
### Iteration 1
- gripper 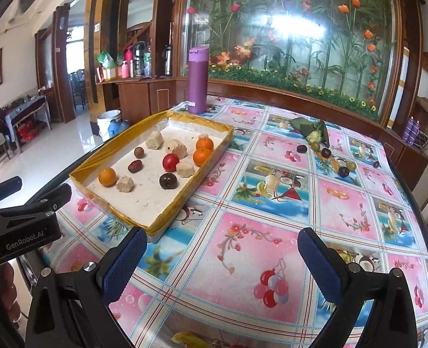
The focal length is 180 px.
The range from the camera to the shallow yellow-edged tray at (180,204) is 9.1 inches.
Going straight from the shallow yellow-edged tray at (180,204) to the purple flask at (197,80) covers 16.5 inches.
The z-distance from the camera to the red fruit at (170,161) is 11.8 inches.
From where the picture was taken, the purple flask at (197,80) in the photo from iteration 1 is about 19.7 inches away.
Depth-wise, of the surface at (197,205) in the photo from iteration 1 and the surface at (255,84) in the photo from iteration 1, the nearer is the surface at (197,205) in the photo from iteration 1.

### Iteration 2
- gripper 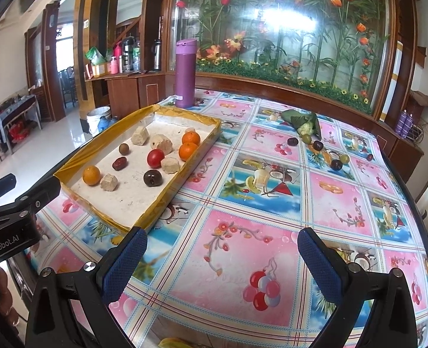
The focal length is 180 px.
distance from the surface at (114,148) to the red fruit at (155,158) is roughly 4.8 inches
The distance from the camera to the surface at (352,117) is 40.4 inches.
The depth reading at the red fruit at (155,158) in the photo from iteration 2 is 11.1 inches.
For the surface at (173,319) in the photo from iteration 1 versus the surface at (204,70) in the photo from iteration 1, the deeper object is the surface at (204,70) in the photo from iteration 1.
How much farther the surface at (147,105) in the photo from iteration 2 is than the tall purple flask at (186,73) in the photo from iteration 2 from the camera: 39.0 inches.
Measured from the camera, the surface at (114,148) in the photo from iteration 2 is 12.9 inches away.
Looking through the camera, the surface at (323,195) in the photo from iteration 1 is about 11.1 inches away.
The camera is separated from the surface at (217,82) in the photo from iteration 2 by 49.9 inches.
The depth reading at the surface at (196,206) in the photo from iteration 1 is 10.0 inches.
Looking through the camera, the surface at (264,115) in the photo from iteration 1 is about 22.3 inches away.
